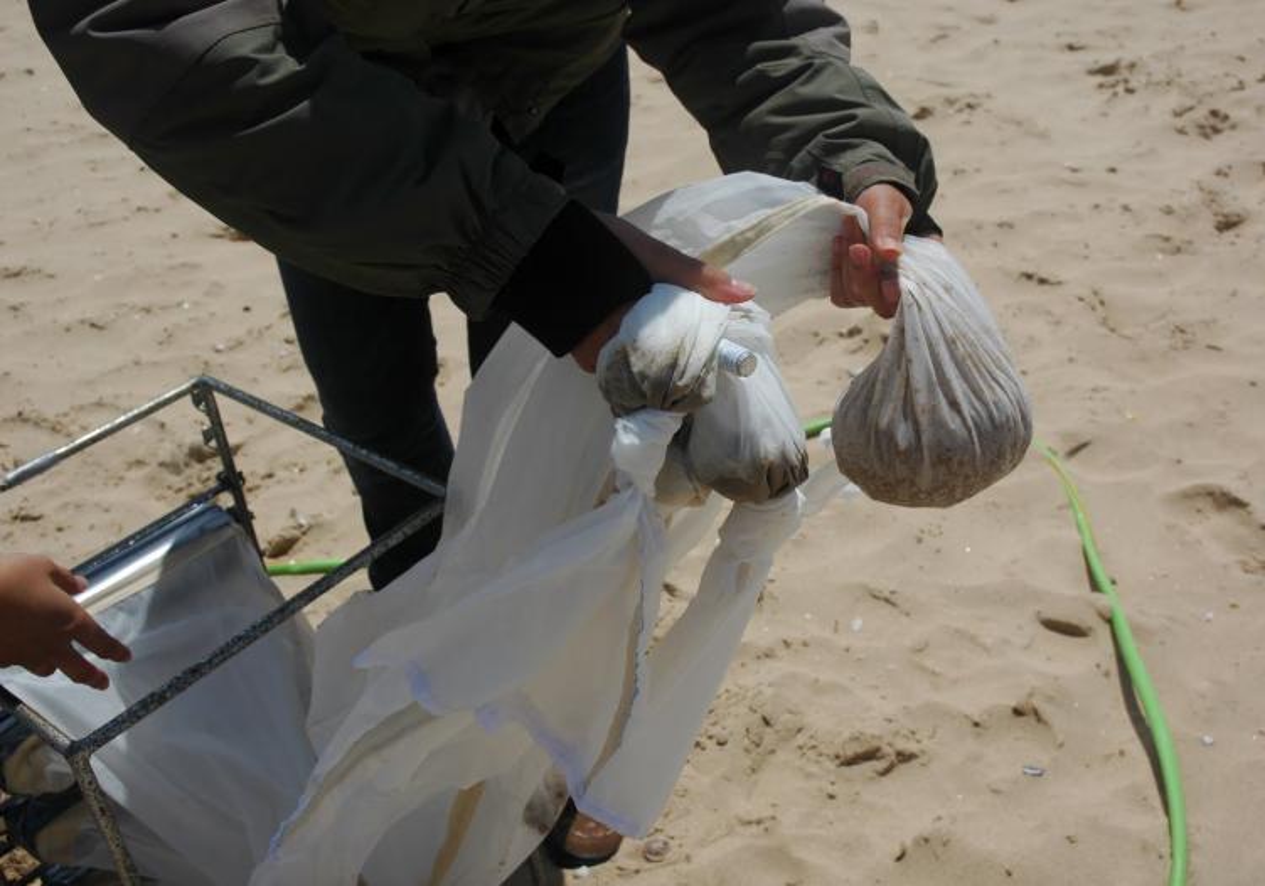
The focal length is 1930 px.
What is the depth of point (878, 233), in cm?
153.6
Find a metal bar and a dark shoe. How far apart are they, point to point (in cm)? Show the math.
Metal bar: at (250, 634), depth ≈ 162.8 cm
Dark shoe: at (580, 841), depth ≈ 203.1 cm
Gap in the image plane ≈ 37.1 cm
Depth gap = 203.1 - 162.8 = 40.3 cm
Distance = √(gap in the image plane² + depth gap²) = √(37.1² + 40.3²) = 54.8 cm
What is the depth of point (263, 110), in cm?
140.5
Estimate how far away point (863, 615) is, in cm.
233.4
